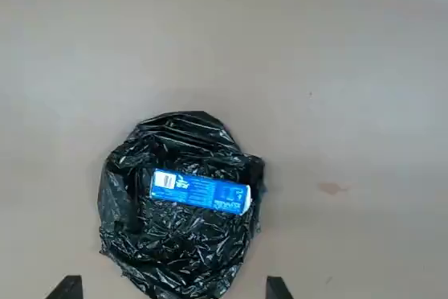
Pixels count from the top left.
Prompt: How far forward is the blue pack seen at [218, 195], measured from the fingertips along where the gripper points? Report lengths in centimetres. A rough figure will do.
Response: 42 centimetres.

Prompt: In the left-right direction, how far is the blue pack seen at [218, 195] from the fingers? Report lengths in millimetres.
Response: Right by 50 millimetres.

